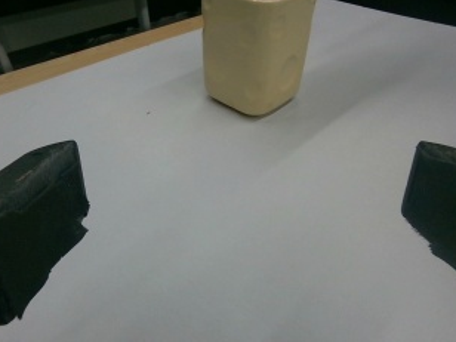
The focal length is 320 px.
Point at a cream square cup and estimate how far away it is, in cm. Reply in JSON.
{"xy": [255, 30], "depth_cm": 25.9}
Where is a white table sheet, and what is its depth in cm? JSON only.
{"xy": [250, 243], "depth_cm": 21.2}
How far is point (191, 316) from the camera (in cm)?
17.6
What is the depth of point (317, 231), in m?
0.220
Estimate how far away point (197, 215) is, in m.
0.229
